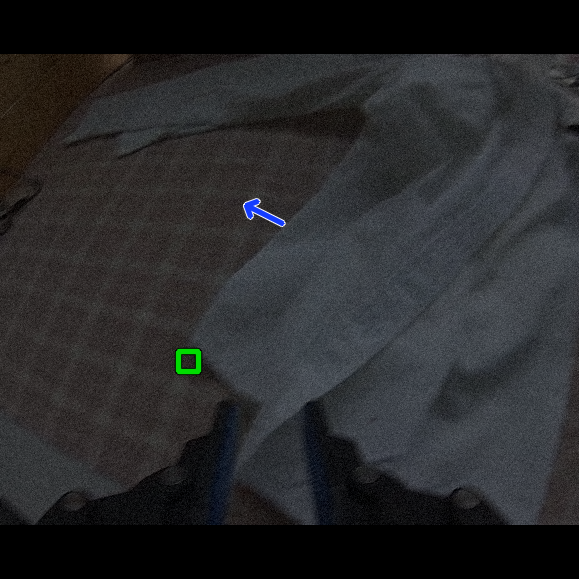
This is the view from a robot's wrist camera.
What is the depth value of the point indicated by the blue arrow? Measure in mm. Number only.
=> 278
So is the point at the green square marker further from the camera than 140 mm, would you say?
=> yes
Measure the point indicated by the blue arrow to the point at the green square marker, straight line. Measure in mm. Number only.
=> 140
